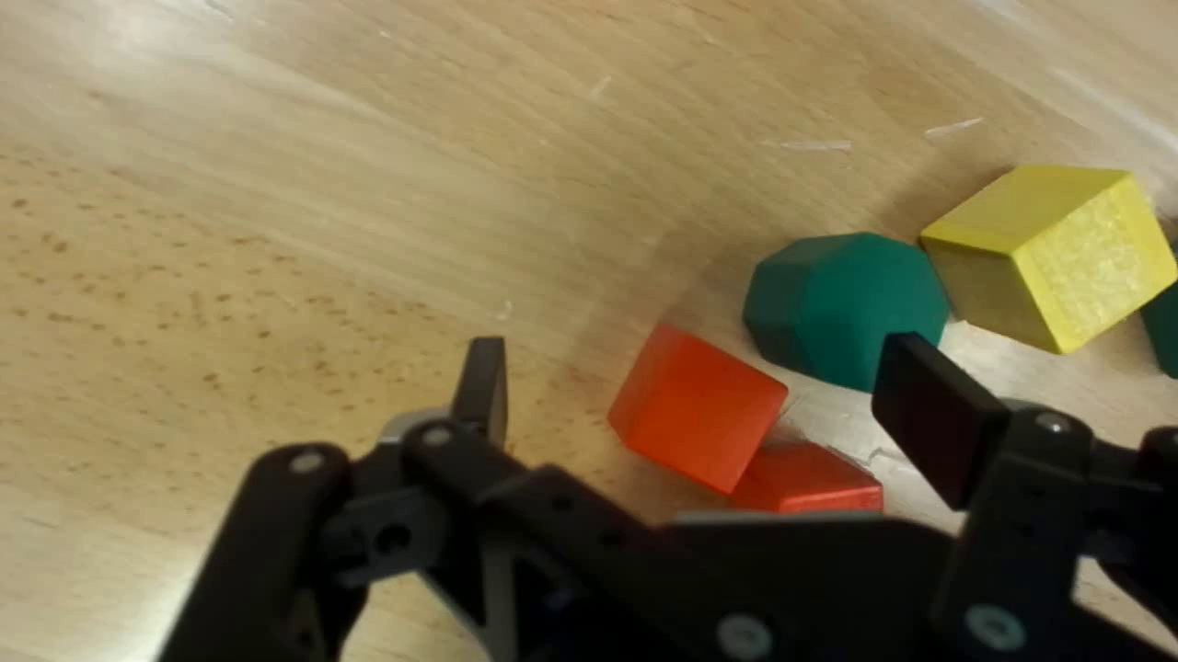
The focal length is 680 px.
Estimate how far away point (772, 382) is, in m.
0.172
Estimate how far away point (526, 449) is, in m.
0.195
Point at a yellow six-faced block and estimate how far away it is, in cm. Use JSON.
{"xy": [1049, 249], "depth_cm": 17.2}
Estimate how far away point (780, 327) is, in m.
0.171
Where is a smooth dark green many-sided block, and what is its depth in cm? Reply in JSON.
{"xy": [844, 291], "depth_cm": 16.0}
